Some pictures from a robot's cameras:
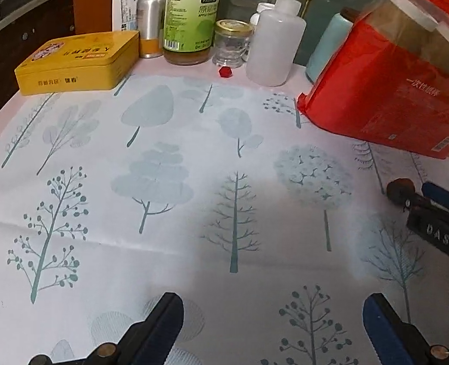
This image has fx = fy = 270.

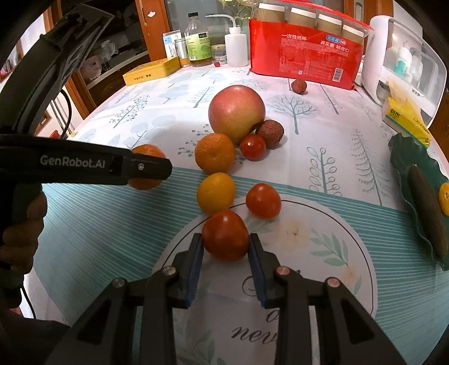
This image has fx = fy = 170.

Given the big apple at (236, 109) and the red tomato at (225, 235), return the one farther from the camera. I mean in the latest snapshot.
The big apple

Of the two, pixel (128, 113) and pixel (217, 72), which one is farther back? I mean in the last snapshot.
Pixel (217, 72)

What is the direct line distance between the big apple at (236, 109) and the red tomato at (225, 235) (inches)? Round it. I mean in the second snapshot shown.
5 inches

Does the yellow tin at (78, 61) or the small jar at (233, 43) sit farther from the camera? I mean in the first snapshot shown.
The small jar

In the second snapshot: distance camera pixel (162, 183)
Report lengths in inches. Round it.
7 inches

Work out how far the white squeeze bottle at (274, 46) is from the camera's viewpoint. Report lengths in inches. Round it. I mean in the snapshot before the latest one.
12 inches

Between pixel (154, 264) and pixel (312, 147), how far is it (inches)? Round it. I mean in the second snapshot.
8 inches

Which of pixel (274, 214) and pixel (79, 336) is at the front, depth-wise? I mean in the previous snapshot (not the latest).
Pixel (79, 336)

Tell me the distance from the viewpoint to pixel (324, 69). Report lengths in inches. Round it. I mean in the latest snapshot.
11 inches

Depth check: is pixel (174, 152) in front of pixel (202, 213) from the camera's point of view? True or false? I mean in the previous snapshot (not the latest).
False

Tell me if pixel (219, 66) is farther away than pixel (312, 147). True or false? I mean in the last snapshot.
True

